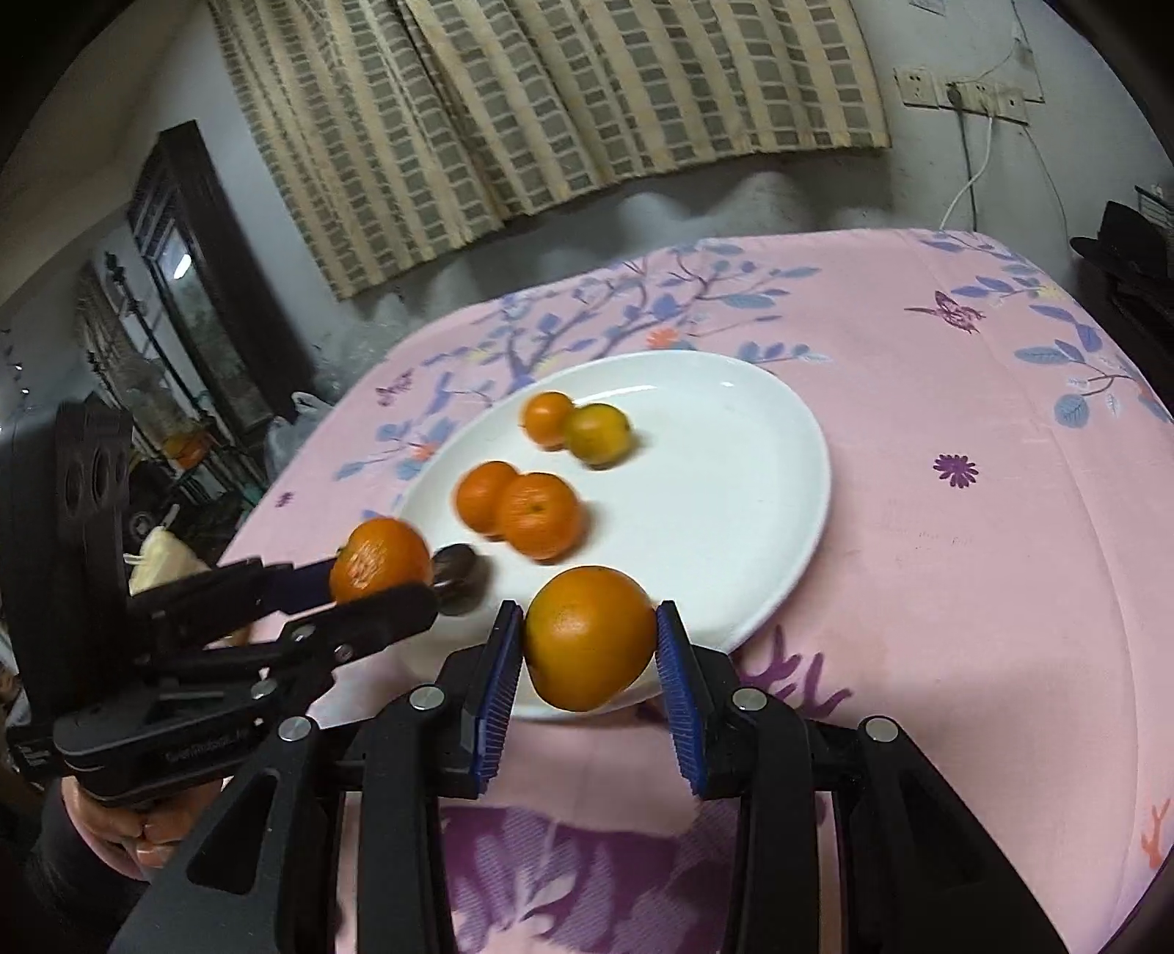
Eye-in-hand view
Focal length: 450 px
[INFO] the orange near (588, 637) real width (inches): 1.5
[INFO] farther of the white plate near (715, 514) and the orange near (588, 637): white plate
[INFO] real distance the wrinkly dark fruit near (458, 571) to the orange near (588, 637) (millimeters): 143
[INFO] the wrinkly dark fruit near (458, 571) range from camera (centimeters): 23.1
